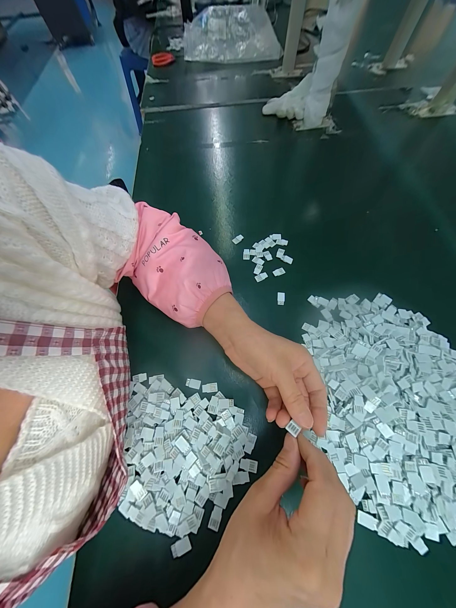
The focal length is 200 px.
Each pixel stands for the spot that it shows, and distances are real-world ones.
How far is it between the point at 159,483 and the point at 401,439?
280 mm

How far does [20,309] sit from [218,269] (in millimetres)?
184

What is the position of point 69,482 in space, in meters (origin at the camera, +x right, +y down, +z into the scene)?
(-0.139, 0.157, 0.172)

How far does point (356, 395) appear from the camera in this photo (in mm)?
240

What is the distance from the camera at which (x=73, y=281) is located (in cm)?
17.5

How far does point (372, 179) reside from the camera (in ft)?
2.367

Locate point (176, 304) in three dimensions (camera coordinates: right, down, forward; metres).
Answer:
(-0.065, 0.001, 0.246)

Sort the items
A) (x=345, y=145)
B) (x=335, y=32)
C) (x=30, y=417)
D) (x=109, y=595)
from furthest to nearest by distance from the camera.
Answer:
(x=345, y=145), (x=335, y=32), (x=109, y=595), (x=30, y=417)

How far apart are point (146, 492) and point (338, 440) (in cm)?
23.4

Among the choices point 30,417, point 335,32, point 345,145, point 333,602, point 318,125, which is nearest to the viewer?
point 333,602

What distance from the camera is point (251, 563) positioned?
13.5cm

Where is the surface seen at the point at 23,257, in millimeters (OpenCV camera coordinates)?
(-148, -33, 142)

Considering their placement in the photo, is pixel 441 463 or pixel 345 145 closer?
pixel 441 463

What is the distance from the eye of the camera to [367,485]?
0.218m

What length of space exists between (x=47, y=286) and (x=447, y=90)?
0.891 meters

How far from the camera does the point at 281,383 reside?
0.652 ft

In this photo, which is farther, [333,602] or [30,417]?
[30,417]

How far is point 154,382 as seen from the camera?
0.274 meters

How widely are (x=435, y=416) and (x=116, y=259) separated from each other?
0.420 metres

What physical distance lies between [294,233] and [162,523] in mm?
1057

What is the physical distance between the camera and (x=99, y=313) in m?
0.224

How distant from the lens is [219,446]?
0.235m

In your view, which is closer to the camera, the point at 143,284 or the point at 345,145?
the point at 143,284
